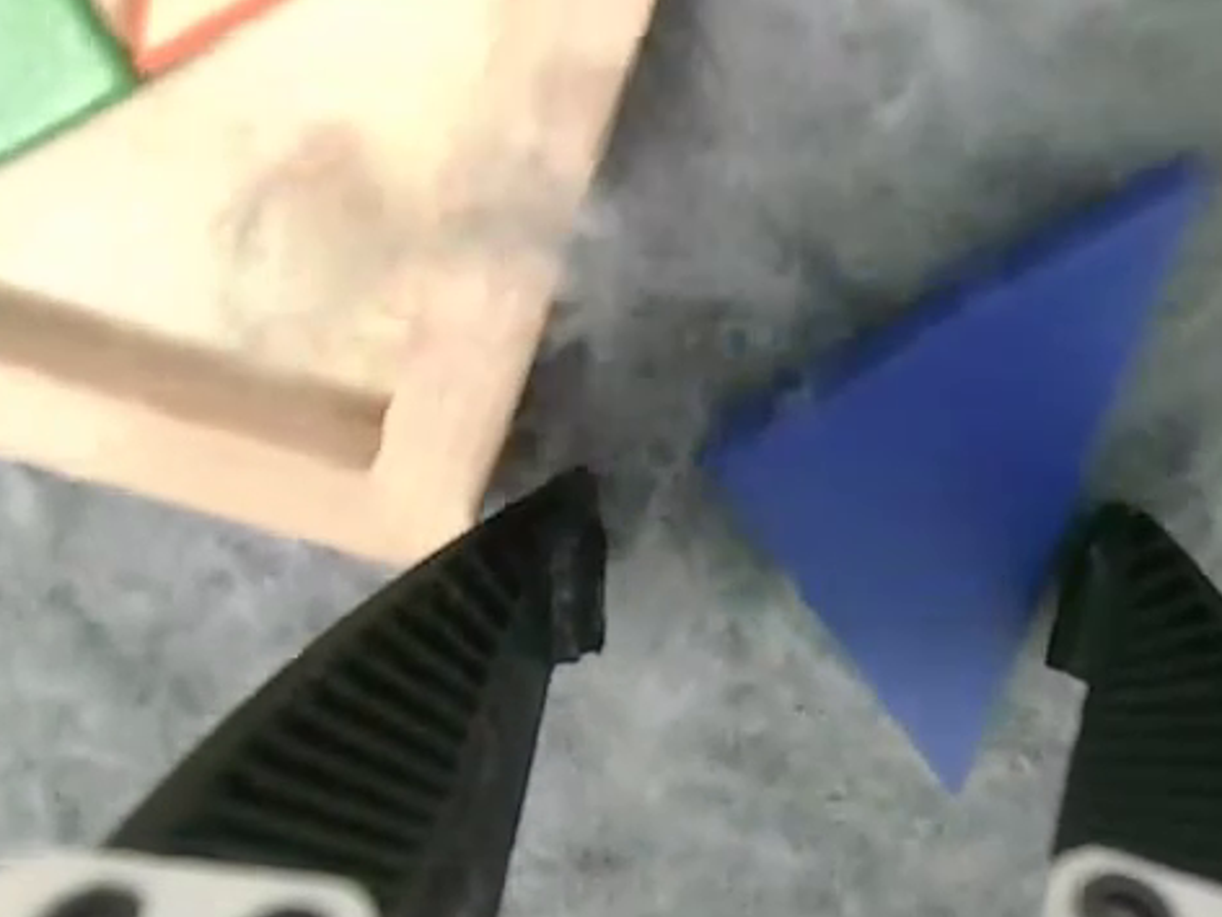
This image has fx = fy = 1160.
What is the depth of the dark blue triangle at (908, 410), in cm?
11.1
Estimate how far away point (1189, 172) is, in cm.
9.9
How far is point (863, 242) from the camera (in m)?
0.105
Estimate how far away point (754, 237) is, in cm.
10.5
